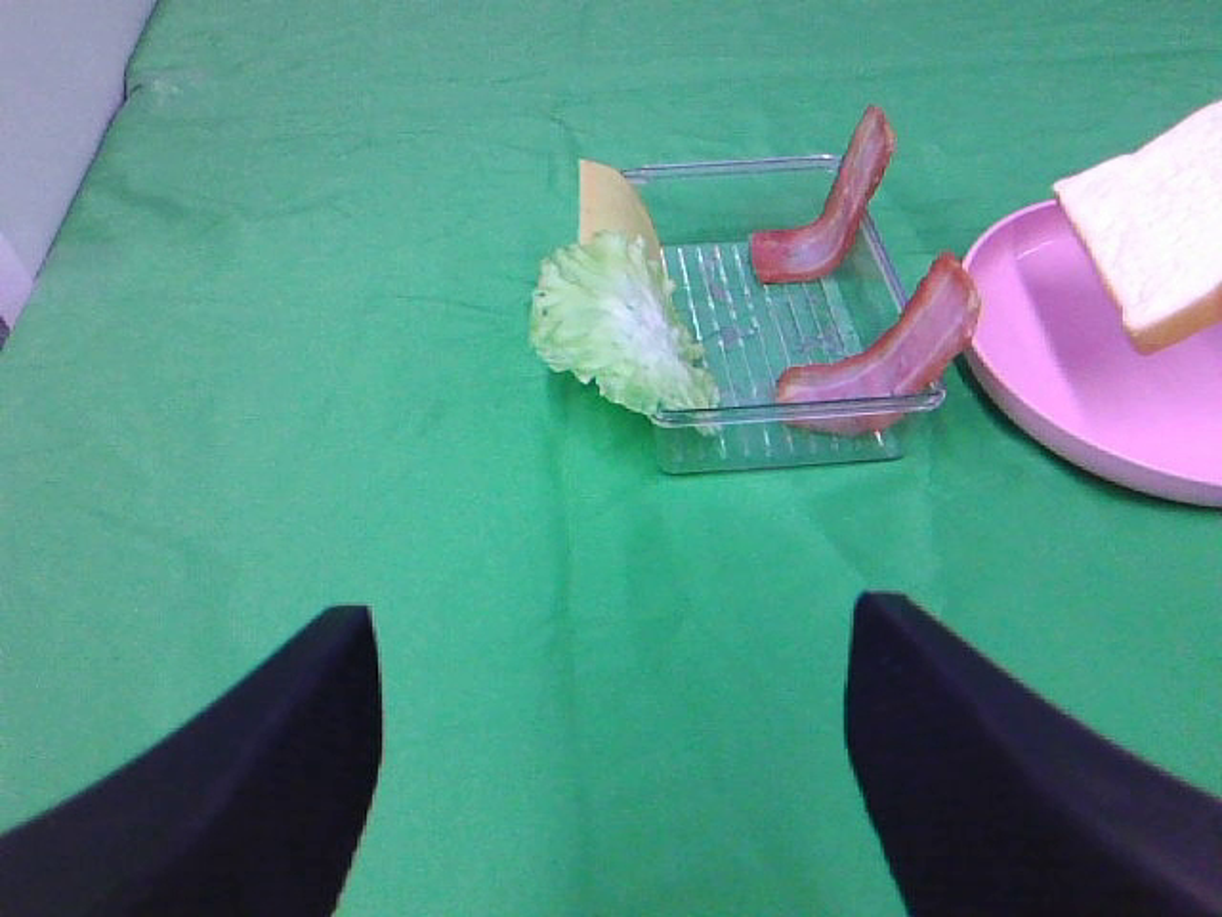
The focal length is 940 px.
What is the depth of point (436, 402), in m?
0.48
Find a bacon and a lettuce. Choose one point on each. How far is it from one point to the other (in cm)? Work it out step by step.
Bacon: at (804, 253), depth ~ 54.6 cm
Lettuce: at (604, 319), depth ~ 43.8 cm
Offset in the image plane ~ 12.6 cm
Depth offset = 54.6 - 43.8 = 10.8 cm
Total distance = sqrt(offset in the image plane**2 + depth offset**2) = sqrt(12.6**2 + 10.8**2) = 16.6 cm
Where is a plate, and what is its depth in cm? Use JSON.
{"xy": [1135, 419], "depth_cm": 46.6}
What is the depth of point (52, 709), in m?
0.38
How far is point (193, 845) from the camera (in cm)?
7.0
